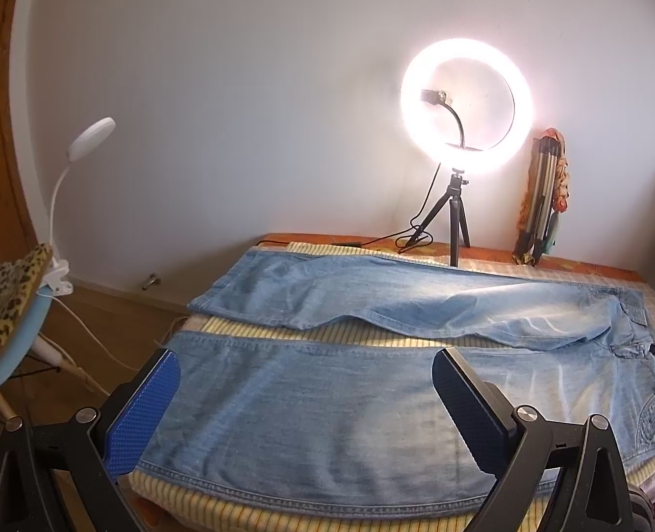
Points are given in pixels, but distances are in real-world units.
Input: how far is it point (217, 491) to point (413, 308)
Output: 35.9 centimetres
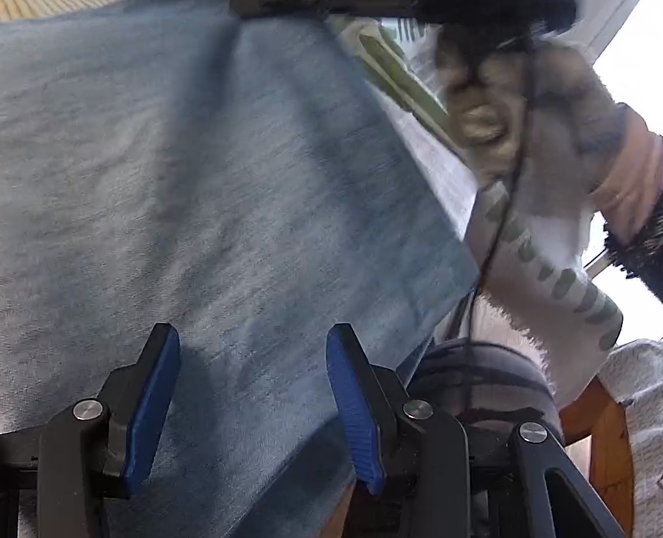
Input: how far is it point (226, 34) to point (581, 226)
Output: 22.0 centimetres
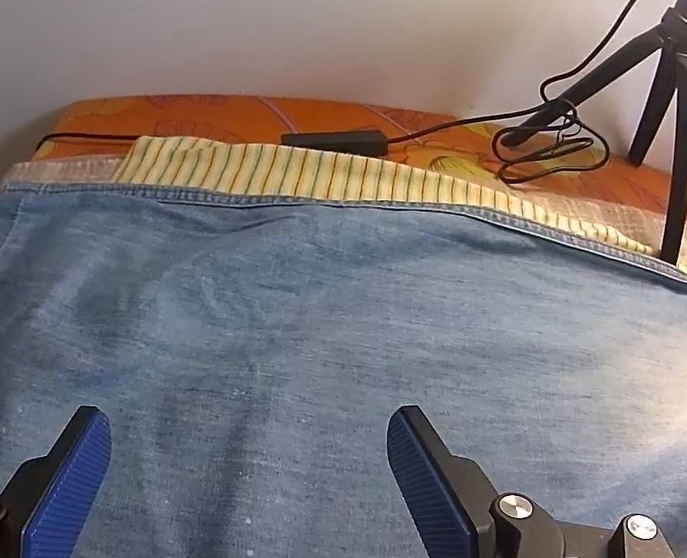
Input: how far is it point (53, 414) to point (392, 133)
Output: 29.8 centimetres
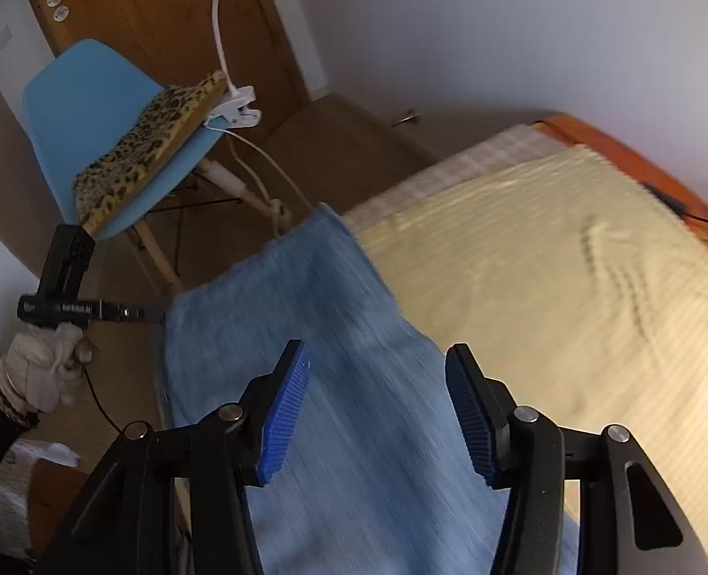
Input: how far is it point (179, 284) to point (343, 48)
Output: 99.3 centimetres
